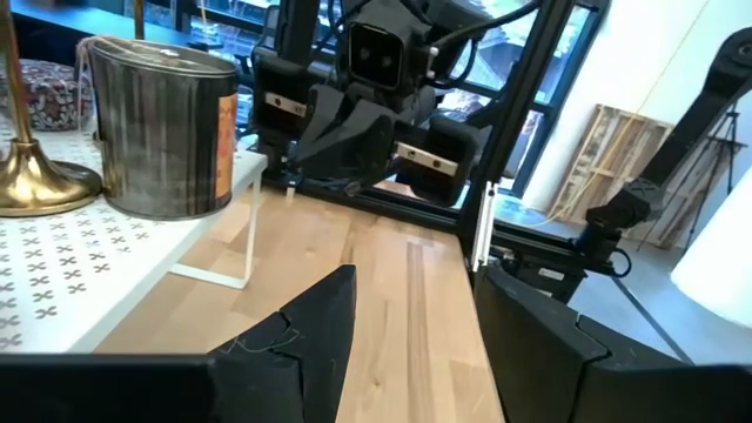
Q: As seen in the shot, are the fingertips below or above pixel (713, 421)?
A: above
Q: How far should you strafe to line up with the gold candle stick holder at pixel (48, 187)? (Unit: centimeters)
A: 20.0 cm to the left
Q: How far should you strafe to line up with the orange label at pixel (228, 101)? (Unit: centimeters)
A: 10.2 cm to the left
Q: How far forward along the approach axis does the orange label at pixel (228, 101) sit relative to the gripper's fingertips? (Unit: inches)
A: 5.5 in
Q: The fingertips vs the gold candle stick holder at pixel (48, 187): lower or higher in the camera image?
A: lower
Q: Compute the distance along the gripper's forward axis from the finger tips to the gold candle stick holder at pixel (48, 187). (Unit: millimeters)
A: 110 mm
